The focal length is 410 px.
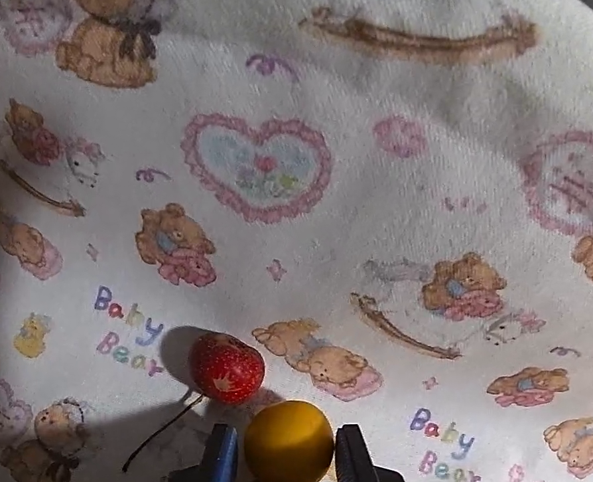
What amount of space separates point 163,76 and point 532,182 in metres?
0.081

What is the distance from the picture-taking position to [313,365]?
0.139 meters

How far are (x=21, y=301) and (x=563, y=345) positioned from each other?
199 millimetres

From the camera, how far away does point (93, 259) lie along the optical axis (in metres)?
0.138

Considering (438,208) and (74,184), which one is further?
(74,184)

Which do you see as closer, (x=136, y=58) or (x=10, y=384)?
(x=136, y=58)

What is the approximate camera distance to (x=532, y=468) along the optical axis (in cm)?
13.7

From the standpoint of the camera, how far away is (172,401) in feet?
0.427

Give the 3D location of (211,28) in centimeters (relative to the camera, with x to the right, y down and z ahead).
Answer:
(-1.6, -4.3, 7.3)

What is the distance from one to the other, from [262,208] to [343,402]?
8.2 centimetres

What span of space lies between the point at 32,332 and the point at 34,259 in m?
0.030

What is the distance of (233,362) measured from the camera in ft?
0.404

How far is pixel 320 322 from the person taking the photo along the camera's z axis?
0.407 ft

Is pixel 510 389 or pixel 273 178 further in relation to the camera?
pixel 510 389

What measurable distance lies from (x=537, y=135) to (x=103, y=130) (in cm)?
10.0

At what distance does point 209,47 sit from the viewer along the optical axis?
7.6 cm

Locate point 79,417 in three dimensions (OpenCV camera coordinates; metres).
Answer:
(-0.077, 0.058, 0.118)

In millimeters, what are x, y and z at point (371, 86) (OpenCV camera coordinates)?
(14, -30, 74)

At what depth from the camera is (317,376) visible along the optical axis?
0.142 metres

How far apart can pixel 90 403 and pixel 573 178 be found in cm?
15.8

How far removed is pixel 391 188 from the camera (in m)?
0.088
